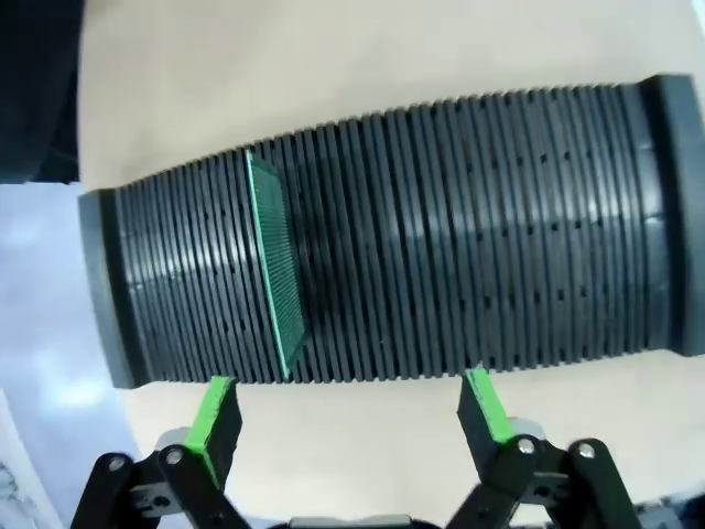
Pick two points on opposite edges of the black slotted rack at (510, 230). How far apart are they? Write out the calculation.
Real size ≈ 17.3 cm
Edges: (387, 111), (409, 377)
Apparent size = sqrt((409 - 387)^2 + (377 - 111)^2) = 267 px
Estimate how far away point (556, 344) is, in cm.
22.7
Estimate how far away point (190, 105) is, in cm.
29.5
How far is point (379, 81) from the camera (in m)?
0.26
